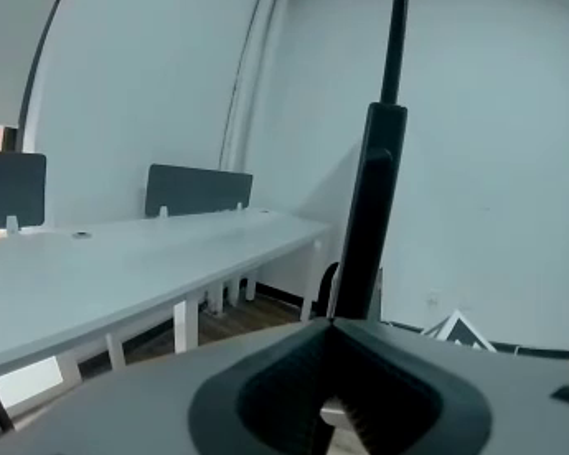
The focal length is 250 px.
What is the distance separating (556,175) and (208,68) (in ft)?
7.628

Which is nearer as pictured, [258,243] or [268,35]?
[258,243]

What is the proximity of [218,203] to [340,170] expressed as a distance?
0.838m

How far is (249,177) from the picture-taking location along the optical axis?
163.2 cm

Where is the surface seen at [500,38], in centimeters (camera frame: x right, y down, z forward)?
(145.6, -128.1, 101.8)

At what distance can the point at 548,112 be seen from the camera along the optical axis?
0.989 metres

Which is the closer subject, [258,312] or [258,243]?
[258,243]

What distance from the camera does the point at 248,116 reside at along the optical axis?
160.7cm

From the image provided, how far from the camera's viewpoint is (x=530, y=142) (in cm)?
109.3

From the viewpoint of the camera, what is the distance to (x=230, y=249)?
3.019ft

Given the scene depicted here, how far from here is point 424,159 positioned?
4.651ft

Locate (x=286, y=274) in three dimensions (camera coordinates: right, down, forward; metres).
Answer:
(0.009, 0.371, 1.971)

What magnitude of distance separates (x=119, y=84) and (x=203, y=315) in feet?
4.731

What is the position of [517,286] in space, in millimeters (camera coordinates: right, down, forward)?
(1579, 467, 1284)

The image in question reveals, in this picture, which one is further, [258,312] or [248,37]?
[258,312]

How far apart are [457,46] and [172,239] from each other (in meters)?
2.034

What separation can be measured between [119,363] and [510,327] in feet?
7.866

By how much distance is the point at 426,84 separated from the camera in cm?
131.7

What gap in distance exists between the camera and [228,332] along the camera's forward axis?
157.5cm

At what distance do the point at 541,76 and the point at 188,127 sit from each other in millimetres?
2315

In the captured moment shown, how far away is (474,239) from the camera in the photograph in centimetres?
137.1
